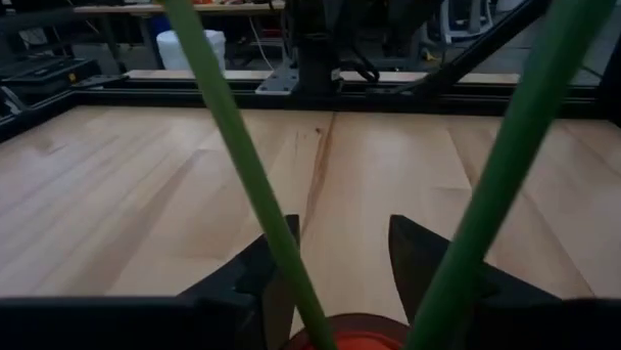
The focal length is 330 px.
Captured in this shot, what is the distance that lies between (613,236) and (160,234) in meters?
0.33

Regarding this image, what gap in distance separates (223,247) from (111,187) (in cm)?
14.8

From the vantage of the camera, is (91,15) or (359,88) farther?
(91,15)

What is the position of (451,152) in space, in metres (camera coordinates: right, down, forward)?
(0.144, -0.022, 0.333)

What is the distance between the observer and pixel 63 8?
9.721ft

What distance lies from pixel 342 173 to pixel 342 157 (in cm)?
3.1

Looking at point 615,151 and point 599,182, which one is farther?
point 615,151

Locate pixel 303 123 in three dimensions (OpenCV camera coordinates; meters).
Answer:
(-0.008, -0.064, 0.411)

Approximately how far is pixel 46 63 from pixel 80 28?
1.68 meters

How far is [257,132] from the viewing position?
0.39m

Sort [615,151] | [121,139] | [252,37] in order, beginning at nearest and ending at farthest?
[615,151] < [121,139] < [252,37]

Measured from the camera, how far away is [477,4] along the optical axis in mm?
2416

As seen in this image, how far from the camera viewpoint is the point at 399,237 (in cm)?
9.3

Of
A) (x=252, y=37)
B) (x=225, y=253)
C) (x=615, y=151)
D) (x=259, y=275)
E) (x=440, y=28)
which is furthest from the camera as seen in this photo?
(x=252, y=37)

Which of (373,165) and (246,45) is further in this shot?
(246,45)

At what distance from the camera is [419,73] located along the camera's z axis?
1.776 ft

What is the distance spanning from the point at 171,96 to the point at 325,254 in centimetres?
36.9

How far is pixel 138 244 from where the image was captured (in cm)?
24.5

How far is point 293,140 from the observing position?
372 millimetres

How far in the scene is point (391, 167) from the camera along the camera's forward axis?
1.036 ft

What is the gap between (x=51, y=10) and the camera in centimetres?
289.6

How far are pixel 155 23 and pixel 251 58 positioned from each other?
801 millimetres

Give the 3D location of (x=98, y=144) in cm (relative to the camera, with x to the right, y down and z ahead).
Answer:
(-24.6, -3.5, 38.8)
